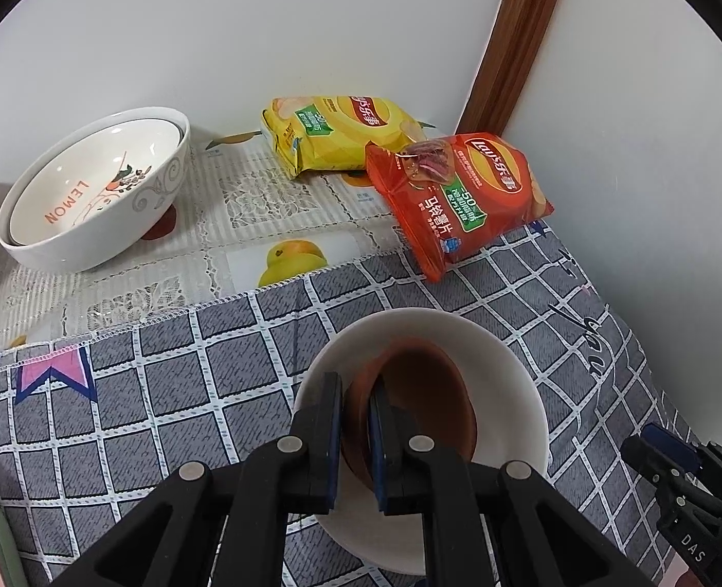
How far away does pixel (147, 393) sit from the point where this was shot? Round it.

Roughly 0.15 m.

Work out whether pixel (354, 161) or pixel (242, 449) is the more distant one.

Pixel (354, 161) is the farther one.

Judge whether pixel (449, 151) lies more than 0.1 m away from the camera. Answer yes or no.

Yes.

depth from camera for pixel (463, 474)
Round it.

0.06 m.

What's the depth to pixel (199, 287)? Round it.

I'd say 0.19 m.

0.34 m: is pixel (483, 355) farther than that from the camera? Answer yes or no.

No.

